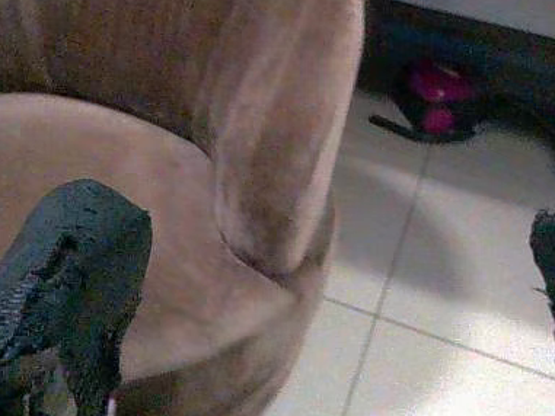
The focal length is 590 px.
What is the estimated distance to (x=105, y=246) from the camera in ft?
0.274

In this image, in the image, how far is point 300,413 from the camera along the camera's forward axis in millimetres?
1045

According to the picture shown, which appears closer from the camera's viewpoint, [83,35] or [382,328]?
[83,35]

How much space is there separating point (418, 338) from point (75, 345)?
1189 mm

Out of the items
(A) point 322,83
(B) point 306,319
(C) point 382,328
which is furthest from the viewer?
(C) point 382,328

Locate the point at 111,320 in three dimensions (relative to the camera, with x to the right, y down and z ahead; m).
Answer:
(-0.023, 0.016, 0.084)

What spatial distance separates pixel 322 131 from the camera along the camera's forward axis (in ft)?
2.180

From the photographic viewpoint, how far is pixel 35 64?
101.9 cm

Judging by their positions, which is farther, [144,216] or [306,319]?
[306,319]

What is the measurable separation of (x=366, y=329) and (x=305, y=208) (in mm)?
586

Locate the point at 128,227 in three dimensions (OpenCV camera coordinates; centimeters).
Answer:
(-2.3, 0.3, 9.2)

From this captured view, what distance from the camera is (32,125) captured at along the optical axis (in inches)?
36.76

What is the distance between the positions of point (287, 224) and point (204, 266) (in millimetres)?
126

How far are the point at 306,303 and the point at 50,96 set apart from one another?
1.948 ft

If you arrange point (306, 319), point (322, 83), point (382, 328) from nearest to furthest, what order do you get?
point (322, 83) < point (306, 319) < point (382, 328)

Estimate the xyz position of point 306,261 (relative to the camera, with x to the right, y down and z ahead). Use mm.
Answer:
(39, 69, 779)

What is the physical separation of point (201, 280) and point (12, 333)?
67.4cm

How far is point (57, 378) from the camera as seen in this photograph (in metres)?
0.068

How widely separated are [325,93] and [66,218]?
60.6 cm

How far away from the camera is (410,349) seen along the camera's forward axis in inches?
46.07

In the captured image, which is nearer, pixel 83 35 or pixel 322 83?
pixel 322 83

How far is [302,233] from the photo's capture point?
28.15 inches

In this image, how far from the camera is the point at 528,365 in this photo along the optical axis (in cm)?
115.5
